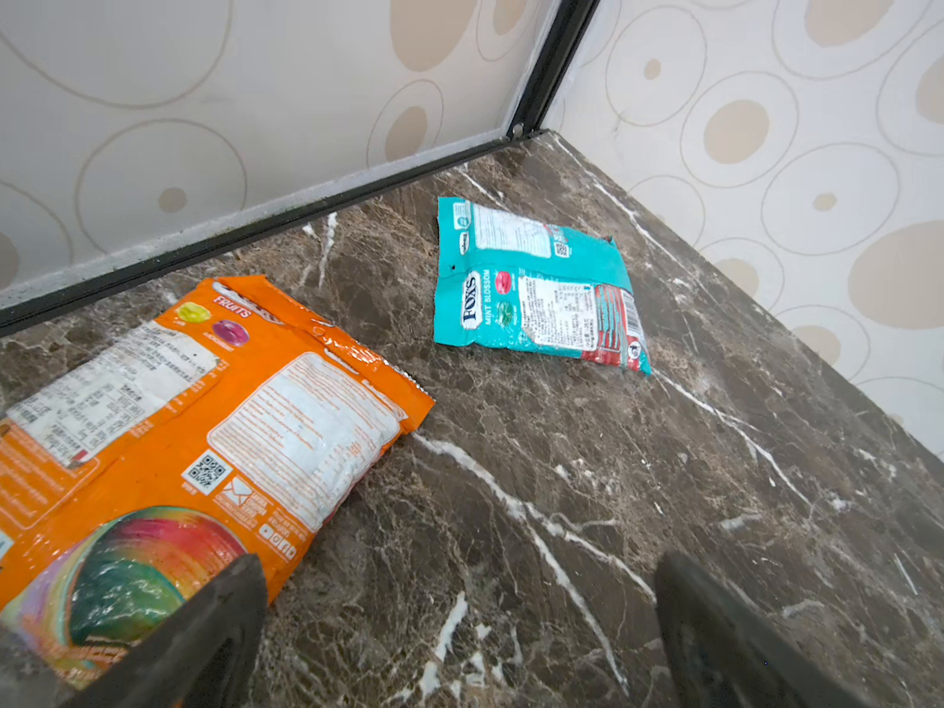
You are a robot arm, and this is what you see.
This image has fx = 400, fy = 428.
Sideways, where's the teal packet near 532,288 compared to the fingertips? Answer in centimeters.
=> Right by 5.2 centimeters.
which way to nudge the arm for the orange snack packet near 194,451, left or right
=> Left.
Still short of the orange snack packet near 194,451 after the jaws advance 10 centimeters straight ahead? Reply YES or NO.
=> NO.
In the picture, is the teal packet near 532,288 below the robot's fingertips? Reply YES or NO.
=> NO.
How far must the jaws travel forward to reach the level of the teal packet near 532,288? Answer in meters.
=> 0.210 meters.
